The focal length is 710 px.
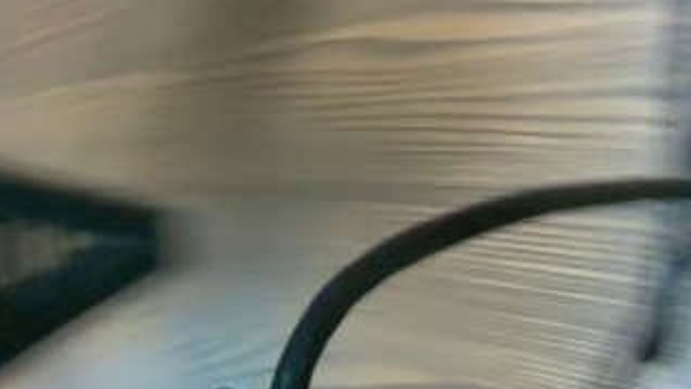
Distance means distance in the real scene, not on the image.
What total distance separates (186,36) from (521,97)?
0.692 feet

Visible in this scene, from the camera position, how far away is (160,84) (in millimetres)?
430

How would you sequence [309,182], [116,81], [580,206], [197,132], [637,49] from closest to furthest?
[637,49], [580,206], [309,182], [197,132], [116,81]

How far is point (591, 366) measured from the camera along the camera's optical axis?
0.923 ft

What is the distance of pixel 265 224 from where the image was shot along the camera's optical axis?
0.393 m

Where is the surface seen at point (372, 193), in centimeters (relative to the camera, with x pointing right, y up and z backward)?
(1.2, 0.1, -33.6)

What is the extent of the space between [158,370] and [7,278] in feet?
1.236

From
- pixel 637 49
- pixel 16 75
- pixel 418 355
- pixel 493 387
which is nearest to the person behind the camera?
pixel 637 49

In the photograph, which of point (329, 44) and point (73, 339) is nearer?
point (329, 44)

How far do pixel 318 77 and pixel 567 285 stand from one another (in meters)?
0.147

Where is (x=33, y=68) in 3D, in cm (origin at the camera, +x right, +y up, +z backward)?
(-24.7, 10.0, -54.0)

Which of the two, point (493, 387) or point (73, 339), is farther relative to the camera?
point (73, 339)

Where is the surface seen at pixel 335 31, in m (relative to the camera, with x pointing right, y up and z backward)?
(-0.005, 0.076, -0.328)

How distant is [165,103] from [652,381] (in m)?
0.303

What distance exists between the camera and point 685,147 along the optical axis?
0.241 metres

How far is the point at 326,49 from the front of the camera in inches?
13.17

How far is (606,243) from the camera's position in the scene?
0.266 m

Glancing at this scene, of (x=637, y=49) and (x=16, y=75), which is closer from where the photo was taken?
(x=637, y=49)

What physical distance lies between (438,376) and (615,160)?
0.439 feet

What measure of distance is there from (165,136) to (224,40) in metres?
0.088

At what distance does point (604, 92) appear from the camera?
254 mm

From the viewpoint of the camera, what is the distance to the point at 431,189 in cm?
31.2

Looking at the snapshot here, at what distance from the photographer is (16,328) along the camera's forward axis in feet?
0.502
